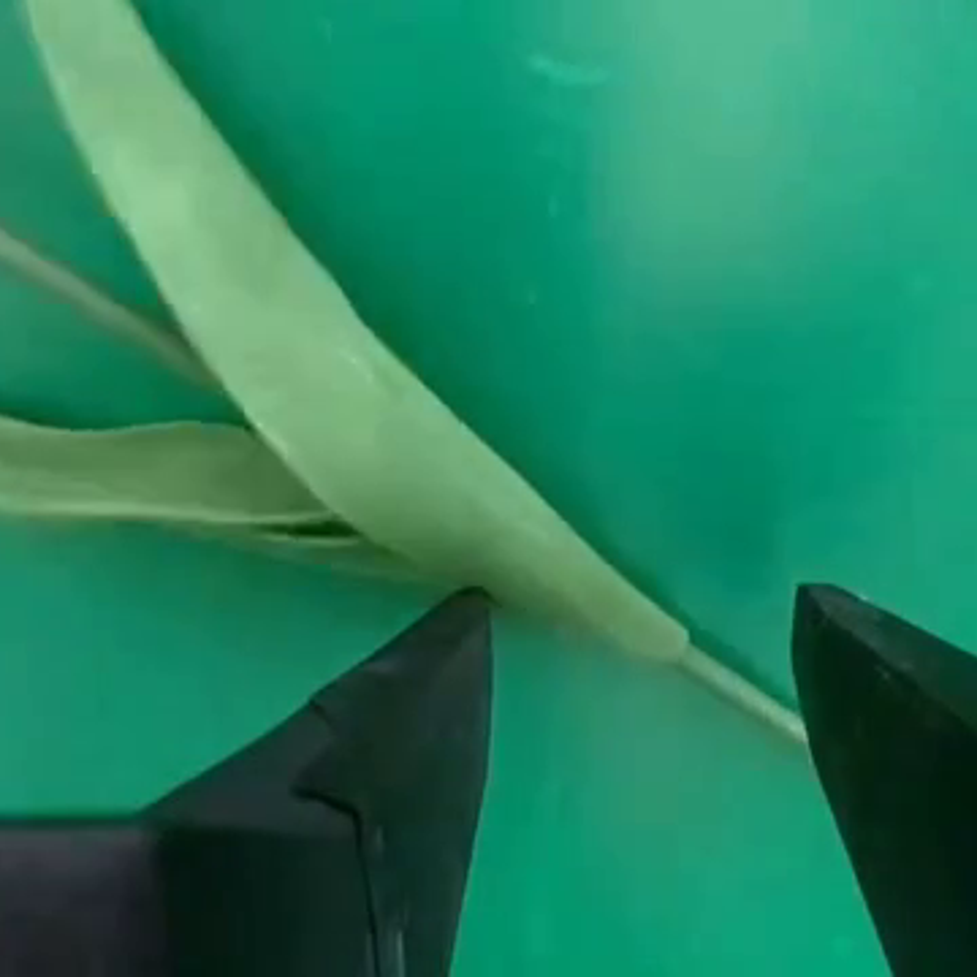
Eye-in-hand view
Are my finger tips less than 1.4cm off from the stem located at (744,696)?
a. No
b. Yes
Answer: a
